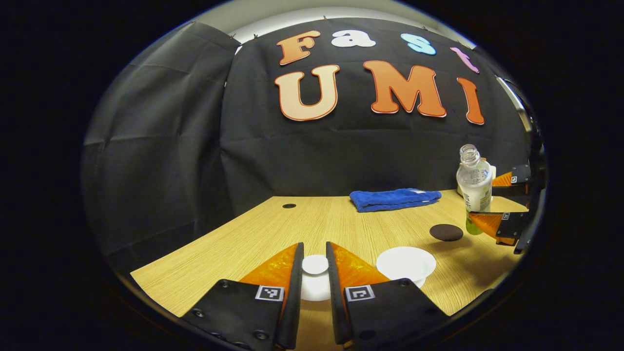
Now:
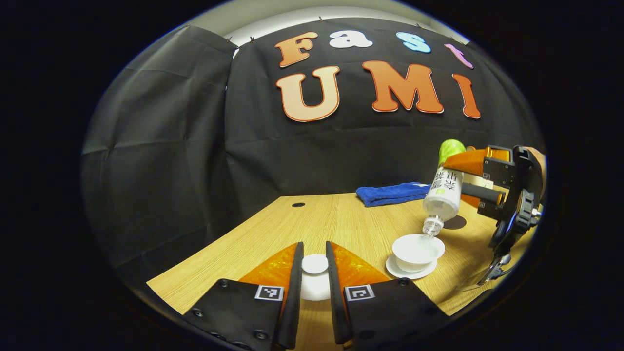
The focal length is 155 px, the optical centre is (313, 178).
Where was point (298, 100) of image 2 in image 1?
[296, 98]
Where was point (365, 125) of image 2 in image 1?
[363, 126]
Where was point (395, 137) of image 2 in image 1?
[393, 140]
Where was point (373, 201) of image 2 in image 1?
[366, 206]
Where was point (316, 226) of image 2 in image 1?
[303, 229]
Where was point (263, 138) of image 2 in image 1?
[258, 136]
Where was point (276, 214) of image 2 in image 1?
[265, 214]
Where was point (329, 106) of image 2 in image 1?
[327, 105]
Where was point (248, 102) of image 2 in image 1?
[245, 99]
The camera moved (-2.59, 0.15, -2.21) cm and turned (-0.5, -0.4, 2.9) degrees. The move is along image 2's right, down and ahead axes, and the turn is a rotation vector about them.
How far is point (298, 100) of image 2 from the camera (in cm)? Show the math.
Match in image 1: (296, 98)
Lens distortion: too large to triangulate
Depth by eye: about 64.5 cm
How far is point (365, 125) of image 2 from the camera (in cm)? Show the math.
Match in image 1: (363, 126)
Lens distortion: too large to triangulate
Depth by eye: about 61.8 cm
